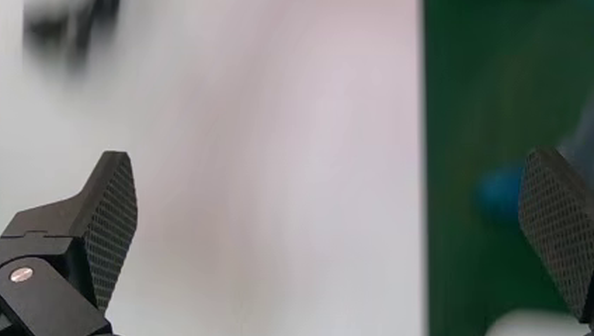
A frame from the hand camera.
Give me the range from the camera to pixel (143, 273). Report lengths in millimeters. 357
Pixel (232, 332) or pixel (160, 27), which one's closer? pixel (232, 332)
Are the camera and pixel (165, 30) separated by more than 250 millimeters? yep
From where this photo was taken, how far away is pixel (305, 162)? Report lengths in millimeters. 409
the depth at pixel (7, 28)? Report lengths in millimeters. 431
